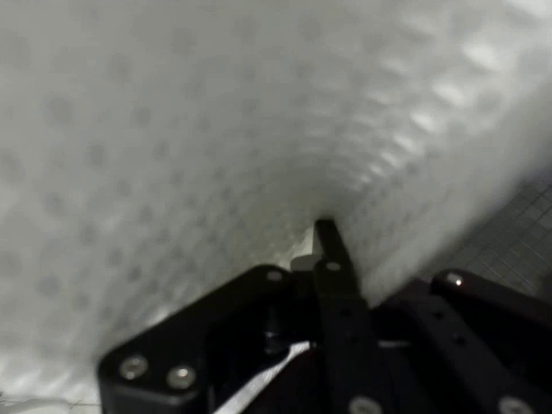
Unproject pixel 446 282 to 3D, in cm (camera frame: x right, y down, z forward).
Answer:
(4.8, 2.1, 12.1)

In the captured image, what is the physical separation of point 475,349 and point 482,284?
0.122ft

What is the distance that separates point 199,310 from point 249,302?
0.01 meters

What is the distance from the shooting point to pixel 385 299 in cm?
11.5

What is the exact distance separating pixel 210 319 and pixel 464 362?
55mm

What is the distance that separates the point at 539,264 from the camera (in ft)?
5.23

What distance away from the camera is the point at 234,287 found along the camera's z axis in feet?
0.37

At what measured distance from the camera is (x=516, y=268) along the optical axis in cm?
159.6

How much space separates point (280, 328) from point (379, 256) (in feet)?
0.13

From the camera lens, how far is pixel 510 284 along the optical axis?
1569 mm

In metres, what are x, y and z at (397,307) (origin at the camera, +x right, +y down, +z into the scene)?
(0.030, 0.025, 0.106)

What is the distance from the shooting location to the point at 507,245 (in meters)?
1.64

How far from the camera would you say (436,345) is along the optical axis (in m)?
0.09

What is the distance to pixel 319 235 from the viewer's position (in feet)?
0.51

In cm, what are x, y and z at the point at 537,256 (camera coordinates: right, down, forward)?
(97.3, 18.6, 160.8)

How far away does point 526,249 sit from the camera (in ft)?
5.34

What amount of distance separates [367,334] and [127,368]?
0.164 feet
